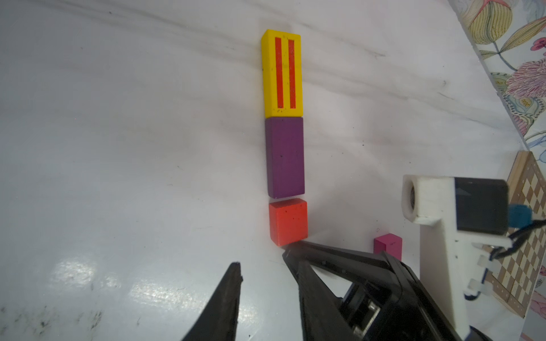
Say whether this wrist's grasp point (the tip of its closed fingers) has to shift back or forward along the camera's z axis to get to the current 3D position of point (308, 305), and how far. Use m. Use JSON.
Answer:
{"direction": "back", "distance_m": 0.020}

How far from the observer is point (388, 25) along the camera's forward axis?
0.654 ft

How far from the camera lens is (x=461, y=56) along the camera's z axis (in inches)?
10.09

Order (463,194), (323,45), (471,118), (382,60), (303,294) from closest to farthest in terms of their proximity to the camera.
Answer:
(303,294)
(463,194)
(323,45)
(382,60)
(471,118)

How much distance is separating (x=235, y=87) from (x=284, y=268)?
152mm

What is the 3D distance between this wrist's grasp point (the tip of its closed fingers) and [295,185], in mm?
73

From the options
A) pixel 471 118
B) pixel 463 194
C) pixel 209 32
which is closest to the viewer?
pixel 463 194

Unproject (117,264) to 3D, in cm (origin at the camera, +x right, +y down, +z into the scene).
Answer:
(-10.0, 6.0, 12.4)

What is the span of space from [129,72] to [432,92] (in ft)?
1.03

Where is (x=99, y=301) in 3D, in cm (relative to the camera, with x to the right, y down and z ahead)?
(-10.9, 8.2, 12.2)

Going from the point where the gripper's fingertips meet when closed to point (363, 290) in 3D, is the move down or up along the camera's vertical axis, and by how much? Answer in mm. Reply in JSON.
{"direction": "down", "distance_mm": 29}

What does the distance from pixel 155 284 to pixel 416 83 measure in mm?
318

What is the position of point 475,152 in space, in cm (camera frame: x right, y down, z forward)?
(31.6, -1.9, 29.4)

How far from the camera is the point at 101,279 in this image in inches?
4.79

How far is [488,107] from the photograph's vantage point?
0.30 metres

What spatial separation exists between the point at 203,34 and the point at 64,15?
2.87 inches

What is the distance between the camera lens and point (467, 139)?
0.28 m

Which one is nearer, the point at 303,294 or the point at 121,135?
the point at 303,294

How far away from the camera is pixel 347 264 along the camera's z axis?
5.50 inches

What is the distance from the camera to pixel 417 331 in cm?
11.4

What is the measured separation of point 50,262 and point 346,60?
25.9 cm

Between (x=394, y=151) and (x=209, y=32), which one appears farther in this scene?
(x=394, y=151)

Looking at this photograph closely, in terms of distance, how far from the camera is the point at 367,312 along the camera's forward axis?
12.3 centimetres

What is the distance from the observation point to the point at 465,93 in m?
0.27

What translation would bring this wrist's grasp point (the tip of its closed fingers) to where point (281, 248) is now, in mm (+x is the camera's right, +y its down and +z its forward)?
(9, 18, 76)

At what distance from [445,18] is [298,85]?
0.24 m
